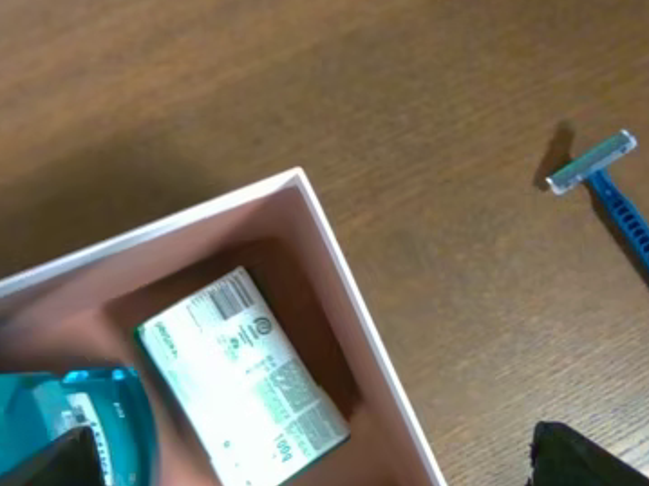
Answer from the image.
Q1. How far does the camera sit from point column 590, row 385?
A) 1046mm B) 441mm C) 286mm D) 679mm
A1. C

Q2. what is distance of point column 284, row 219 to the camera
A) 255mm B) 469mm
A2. A

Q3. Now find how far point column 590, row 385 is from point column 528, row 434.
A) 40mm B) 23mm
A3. A

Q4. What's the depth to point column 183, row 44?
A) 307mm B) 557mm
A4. A

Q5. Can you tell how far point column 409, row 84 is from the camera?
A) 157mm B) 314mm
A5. B

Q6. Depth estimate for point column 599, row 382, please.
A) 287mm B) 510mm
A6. A

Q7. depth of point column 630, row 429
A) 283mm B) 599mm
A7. A

